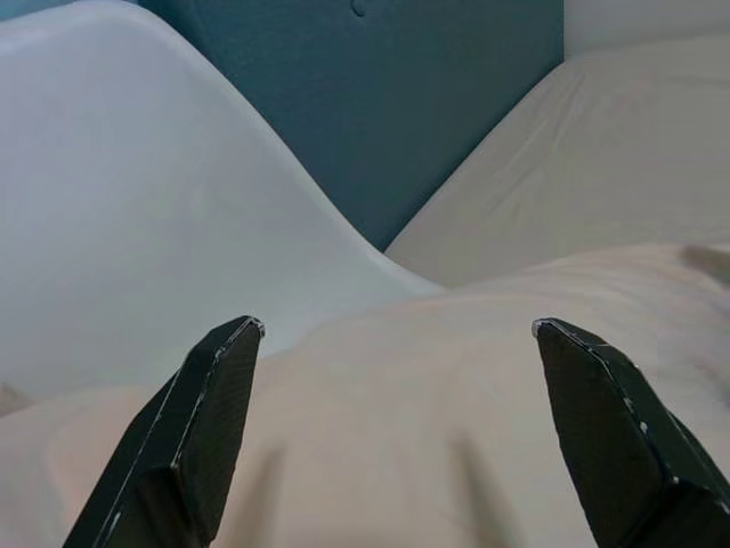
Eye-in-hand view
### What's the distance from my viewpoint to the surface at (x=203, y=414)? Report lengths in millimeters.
76mm

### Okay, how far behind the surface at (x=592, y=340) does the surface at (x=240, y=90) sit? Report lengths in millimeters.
372mm

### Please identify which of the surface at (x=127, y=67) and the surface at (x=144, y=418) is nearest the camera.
the surface at (x=144, y=418)

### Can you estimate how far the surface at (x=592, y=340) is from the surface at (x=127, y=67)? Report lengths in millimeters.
452mm

